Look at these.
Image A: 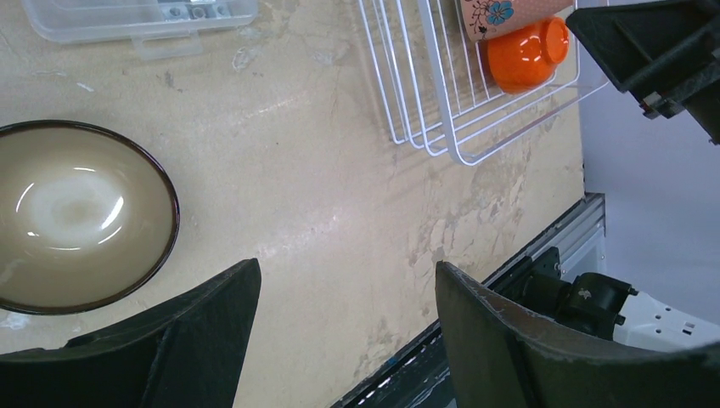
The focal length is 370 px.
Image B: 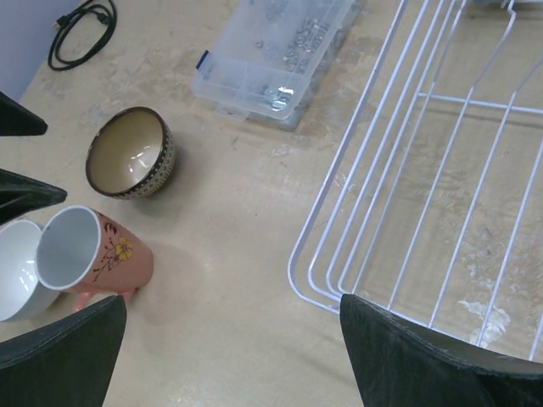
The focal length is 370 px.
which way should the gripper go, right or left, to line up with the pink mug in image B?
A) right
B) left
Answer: B) left
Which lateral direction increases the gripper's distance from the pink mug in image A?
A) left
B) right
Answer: A) left
